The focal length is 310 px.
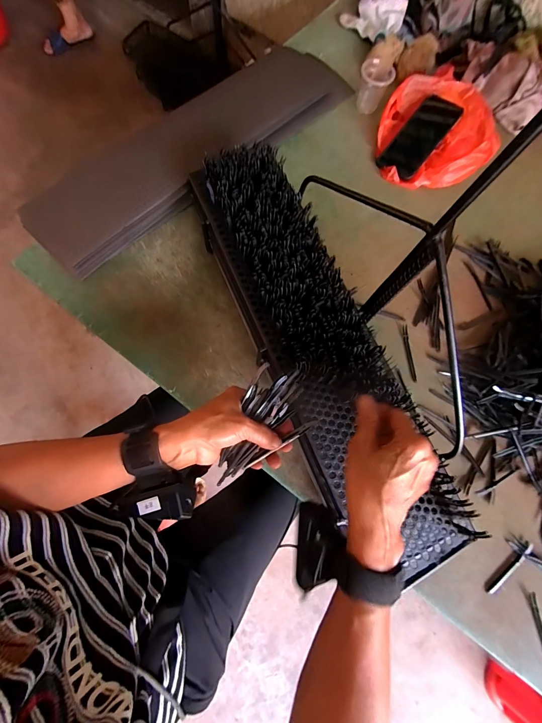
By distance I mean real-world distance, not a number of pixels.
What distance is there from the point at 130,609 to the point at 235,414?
234mm

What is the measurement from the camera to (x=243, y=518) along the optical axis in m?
0.466

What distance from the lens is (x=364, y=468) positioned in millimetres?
264

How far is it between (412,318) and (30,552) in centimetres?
56.1

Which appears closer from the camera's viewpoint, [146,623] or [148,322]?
[146,623]

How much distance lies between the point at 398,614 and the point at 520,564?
0.629 m

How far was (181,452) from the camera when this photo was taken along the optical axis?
0.296 m

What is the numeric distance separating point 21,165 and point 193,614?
1426 mm

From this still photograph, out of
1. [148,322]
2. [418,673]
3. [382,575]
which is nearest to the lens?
[382,575]

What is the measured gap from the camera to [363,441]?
0.278m

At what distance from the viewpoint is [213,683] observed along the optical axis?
38.5 cm

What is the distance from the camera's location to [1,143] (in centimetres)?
107.7

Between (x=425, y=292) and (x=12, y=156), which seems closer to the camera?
(x=425, y=292)

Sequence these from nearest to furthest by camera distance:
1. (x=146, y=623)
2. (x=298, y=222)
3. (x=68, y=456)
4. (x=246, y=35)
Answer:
(x=68, y=456) → (x=146, y=623) → (x=298, y=222) → (x=246, y=35)

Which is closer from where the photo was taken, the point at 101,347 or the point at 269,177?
the point at 269,177

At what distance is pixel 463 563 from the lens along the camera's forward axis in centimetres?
42.3

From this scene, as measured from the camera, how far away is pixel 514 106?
2.072 ft

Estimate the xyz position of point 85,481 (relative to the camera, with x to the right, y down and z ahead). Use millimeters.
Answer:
(-176, 114, 292)

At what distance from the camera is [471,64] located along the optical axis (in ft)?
2.046

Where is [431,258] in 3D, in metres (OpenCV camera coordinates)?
(0.155, -0.099, 0.298)

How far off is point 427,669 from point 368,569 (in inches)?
38.36

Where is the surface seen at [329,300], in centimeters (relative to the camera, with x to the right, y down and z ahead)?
(7.3, -7.6, 38.7)

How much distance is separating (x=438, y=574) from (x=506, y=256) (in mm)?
541
